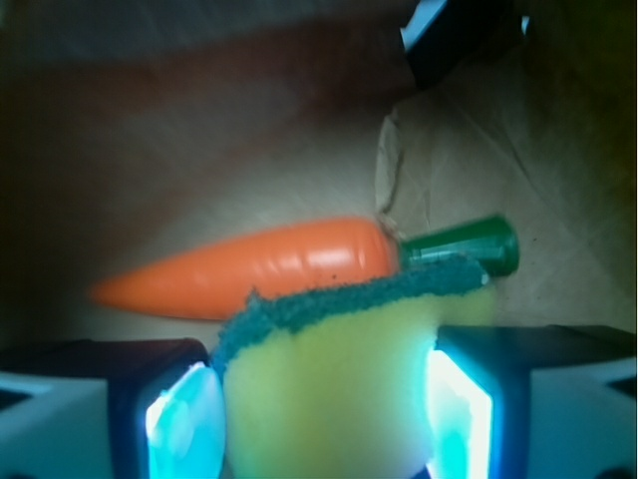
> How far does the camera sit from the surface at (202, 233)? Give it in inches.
Approx. 4.5 inches.
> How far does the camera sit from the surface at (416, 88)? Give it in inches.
Approx. 4.7 inches.
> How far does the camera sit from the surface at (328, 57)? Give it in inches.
Approx. 4.4 inches.
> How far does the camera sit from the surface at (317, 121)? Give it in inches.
Approx. 4.7 inches.
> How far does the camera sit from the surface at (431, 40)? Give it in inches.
Approx. 4.3 inches.
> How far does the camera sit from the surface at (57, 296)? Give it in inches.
Approx. 4.3 inches.
